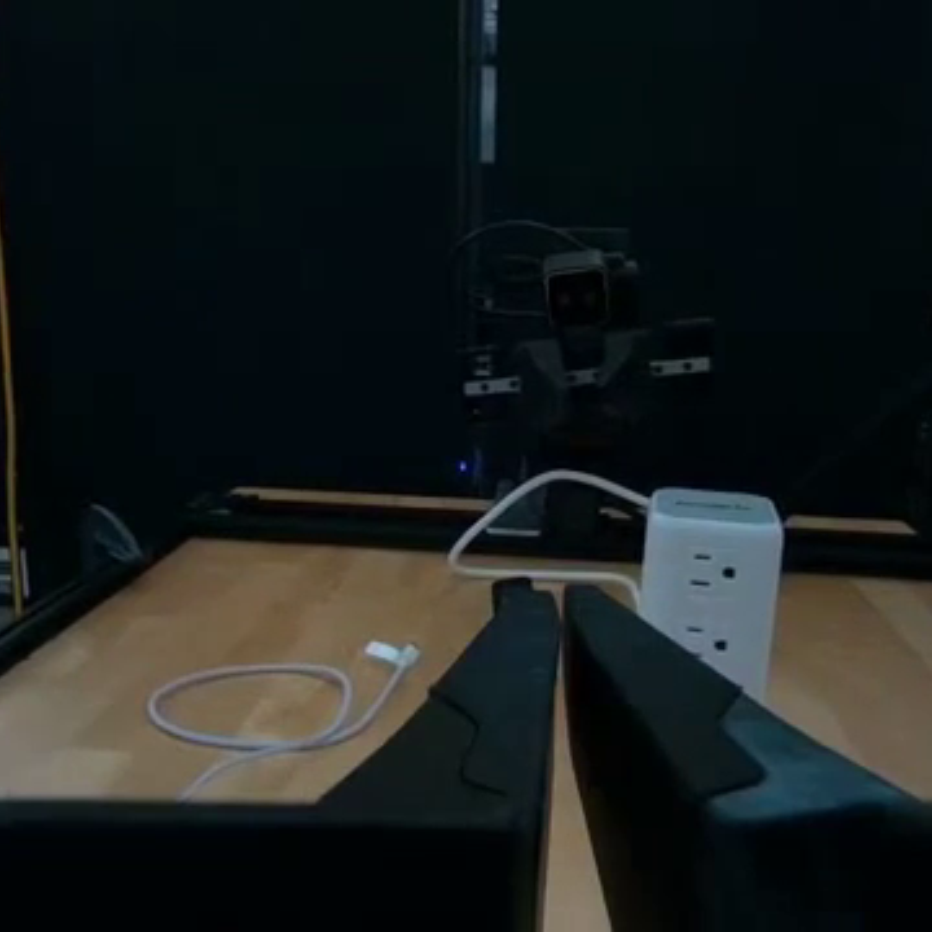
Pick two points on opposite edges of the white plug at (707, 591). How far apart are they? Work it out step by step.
True span ≈ 6.2 cm
Endpoints: (644, 586), (775, 598)
Apparent span = √((775 - 644)² + (598 - 586)²) = 132 px
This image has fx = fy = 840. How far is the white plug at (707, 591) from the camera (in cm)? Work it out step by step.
Distance = focal length × true span / apparent span = 840 × 6.2 / 132 = 39.5 cm
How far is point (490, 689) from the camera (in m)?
0.073
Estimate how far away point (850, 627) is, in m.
0.660
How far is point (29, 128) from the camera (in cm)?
133.7
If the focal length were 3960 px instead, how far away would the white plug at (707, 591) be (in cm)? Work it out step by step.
Distance = focal length × true span / apparent span = 3960 × 6.2 / 132 = 186.0 cm
